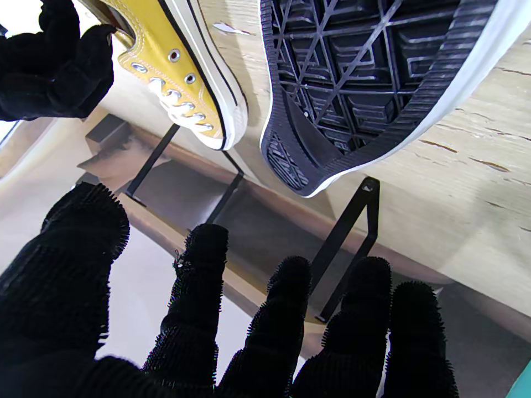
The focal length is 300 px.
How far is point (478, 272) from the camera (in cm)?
34.1
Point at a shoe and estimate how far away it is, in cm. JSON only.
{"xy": [171, 57], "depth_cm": 20.9}
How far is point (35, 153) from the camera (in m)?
0.813
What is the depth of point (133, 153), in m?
0.750
